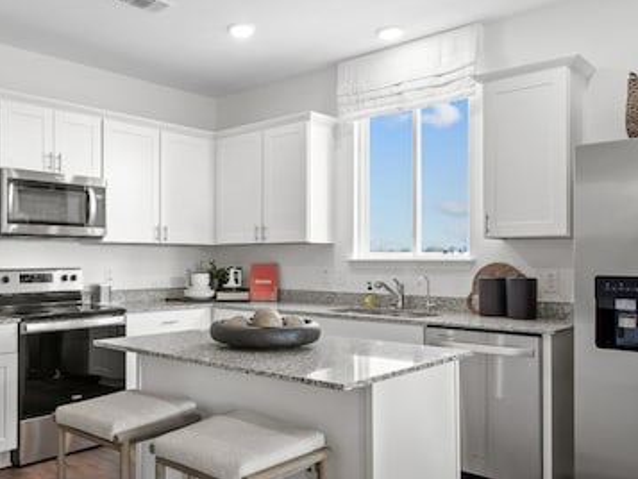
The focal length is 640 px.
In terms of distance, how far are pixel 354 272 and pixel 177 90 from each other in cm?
228

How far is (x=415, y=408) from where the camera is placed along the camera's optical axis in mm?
2269

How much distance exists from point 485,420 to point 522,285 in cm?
81

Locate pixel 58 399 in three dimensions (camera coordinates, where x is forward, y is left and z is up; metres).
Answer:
(3.77, 1.62, -1.00)

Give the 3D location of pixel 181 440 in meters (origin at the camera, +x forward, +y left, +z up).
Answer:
(2.00, 0.45, -0.65)

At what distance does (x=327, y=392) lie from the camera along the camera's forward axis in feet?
7.13

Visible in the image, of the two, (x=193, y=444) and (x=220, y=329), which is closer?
(x=193, y=444)

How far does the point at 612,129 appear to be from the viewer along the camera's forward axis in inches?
149

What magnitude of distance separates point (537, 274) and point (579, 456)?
3.96 feet

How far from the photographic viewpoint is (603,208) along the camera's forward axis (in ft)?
10.0

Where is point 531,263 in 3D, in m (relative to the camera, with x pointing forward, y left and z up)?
(4.01, -1.26, -0.15)

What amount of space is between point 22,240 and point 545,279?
3422 mm

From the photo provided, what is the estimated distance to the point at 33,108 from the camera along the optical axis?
4064mm

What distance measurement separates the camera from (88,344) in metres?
3.92

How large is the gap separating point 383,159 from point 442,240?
78 centimetres

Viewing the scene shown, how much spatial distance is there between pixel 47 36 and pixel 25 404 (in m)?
2.41

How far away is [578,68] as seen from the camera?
3.72 meters

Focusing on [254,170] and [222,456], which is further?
[254,170]

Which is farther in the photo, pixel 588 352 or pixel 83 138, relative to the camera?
pixel 83 138

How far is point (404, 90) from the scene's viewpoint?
4533mm

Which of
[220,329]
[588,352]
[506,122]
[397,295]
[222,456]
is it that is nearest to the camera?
[222,456]

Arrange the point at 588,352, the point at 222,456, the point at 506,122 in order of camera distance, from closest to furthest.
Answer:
the point at 222,456
the point at 588,352
the point at 506,122

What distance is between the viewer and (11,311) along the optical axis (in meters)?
3.89
